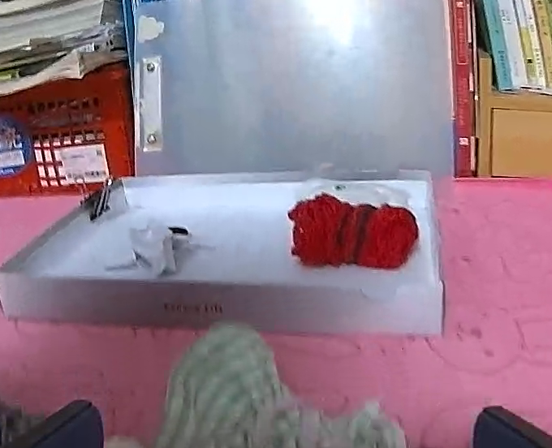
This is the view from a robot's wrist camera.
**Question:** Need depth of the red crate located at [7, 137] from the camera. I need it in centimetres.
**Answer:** 68.1 centimetres or so.

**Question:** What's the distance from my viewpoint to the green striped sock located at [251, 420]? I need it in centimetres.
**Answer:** The green striped sock located at [251, 420] sits about 21.4 centimetres away.

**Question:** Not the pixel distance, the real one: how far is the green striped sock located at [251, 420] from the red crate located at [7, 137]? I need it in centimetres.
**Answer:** Roughly 59.3 centimetres.

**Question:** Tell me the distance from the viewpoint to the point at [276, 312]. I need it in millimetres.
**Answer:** That's 348 millimetres.

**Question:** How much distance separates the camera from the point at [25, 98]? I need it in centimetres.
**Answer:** Close to 65.6 centimetres.

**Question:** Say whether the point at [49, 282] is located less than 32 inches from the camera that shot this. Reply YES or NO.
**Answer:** YES

